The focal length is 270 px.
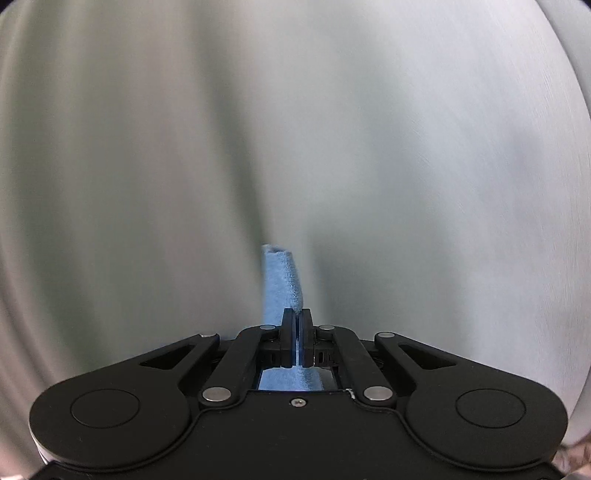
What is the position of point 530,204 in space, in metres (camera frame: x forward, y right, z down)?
(0.115, 0.130, -0.025)

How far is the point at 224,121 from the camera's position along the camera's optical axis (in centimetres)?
24.1

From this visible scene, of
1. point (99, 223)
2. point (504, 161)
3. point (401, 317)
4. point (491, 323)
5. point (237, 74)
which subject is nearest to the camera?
point (504, 161)

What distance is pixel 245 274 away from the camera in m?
0.298

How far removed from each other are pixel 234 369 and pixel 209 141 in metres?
0.252

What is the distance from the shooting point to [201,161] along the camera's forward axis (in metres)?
0.269

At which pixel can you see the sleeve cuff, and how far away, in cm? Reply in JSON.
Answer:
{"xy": [283, 281], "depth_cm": 14.5}

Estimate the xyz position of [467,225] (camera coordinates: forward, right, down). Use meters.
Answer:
(0.140, 0.098, -0.013)

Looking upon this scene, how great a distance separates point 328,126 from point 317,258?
9.8cm

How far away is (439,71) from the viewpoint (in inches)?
4.75

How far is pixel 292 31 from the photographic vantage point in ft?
0.515

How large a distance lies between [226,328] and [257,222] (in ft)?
0.493

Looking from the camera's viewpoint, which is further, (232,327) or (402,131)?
(232,327)

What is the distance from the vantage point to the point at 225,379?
6.0 cm

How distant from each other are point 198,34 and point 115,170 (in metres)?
0.186

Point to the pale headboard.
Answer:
(148, 148)

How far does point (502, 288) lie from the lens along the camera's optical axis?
135 mm

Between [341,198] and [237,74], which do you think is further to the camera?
[237,74]

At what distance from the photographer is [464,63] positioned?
0.362 feet
